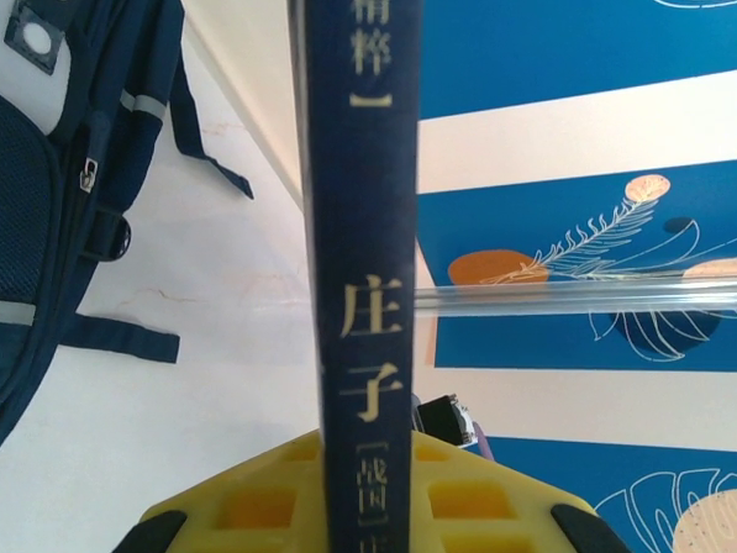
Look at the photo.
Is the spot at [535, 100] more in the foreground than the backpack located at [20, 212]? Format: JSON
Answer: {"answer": false}
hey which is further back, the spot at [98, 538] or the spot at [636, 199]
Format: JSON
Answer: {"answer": "spot at [636, 199]"}
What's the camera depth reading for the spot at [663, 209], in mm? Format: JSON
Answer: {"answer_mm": 635}
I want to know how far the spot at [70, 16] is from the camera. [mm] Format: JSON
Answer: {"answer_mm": 257}
